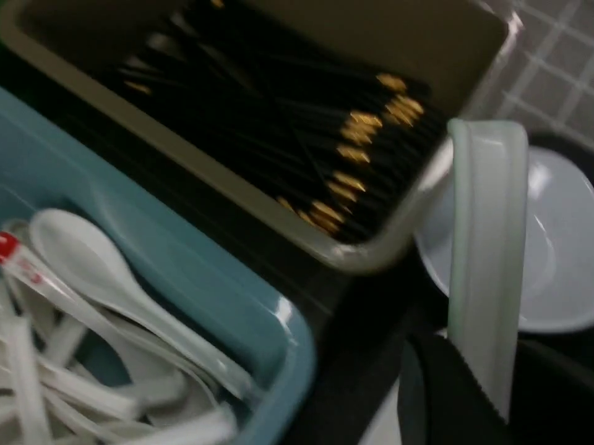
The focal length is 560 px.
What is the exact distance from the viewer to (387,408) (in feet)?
1.133

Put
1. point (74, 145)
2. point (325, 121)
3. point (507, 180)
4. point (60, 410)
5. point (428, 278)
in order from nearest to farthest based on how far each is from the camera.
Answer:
point (507, 180), point (60, 410), point (74, 145), point (428, 278), point (325, 121)

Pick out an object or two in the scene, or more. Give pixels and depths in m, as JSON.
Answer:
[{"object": "spoon", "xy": [487, 235], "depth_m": 0.109}]

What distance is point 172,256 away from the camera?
32.6 cm

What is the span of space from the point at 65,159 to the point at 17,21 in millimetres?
115

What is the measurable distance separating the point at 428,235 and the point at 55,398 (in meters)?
0.257

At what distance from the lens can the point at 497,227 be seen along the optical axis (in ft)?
0.358

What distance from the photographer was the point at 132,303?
0.327m

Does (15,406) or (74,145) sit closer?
(15,406)

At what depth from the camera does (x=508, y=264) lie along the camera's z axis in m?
0.110

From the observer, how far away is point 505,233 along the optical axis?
109mm

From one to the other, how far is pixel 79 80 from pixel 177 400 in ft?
0.698

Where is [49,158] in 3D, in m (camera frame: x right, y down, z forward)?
(-0.155, -0.040, 0.345)

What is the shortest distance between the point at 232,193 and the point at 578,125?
320 millimetres

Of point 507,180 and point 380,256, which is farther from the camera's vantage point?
point 380,256

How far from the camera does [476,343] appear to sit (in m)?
0.110

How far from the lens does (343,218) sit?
40.0cm

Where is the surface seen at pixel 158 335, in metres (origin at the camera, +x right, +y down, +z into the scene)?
(-0.082, 0.067, 0.326)
